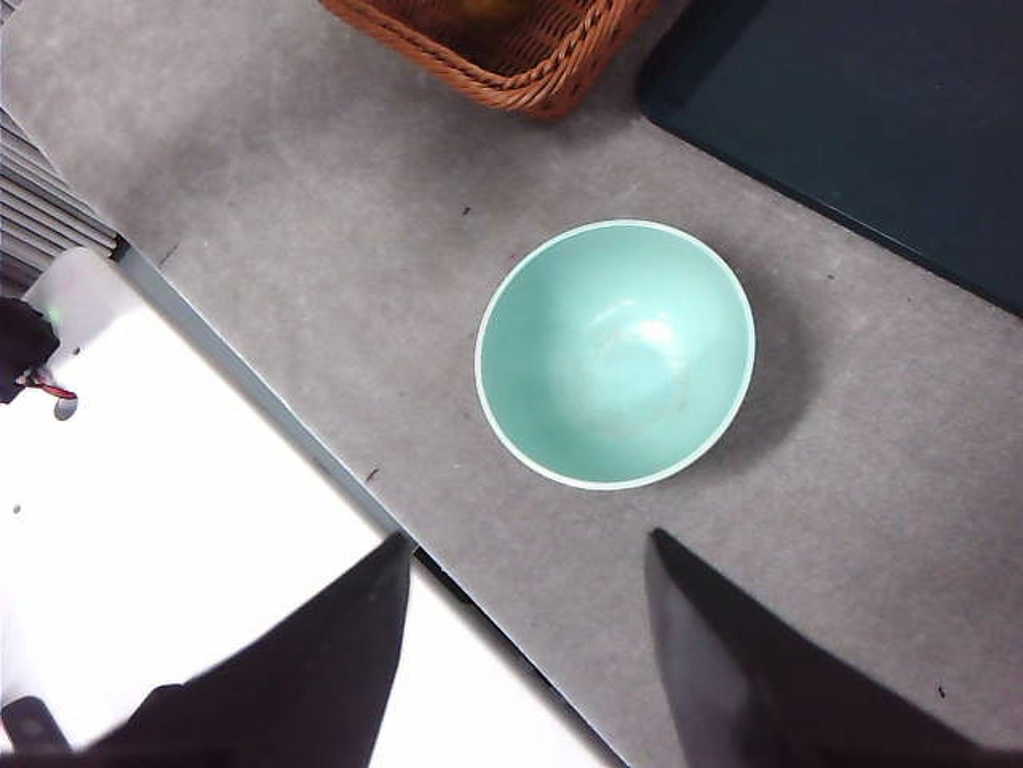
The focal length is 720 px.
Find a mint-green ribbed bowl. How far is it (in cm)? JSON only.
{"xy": [616, 354], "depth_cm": 36.1}
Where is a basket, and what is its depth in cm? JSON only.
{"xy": [512, 48], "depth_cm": 43.4}
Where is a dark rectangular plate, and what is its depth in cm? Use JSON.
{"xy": [863, 130], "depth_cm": 35.2}
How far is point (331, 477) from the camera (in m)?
0.397
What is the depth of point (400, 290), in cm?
41.7
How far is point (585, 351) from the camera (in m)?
0.365
